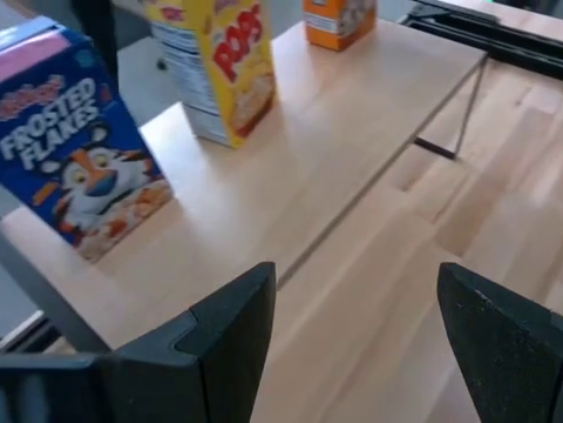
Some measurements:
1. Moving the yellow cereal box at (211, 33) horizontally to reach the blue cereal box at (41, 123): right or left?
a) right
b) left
b)
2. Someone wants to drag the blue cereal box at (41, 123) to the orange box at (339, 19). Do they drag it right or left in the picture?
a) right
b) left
a)
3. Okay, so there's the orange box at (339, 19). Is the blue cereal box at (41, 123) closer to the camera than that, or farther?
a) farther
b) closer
b)
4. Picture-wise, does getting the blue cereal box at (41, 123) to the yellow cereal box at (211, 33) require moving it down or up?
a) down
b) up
b)
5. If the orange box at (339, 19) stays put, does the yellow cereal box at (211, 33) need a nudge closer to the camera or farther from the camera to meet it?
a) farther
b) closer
a)
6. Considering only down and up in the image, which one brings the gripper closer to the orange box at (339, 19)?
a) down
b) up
b)
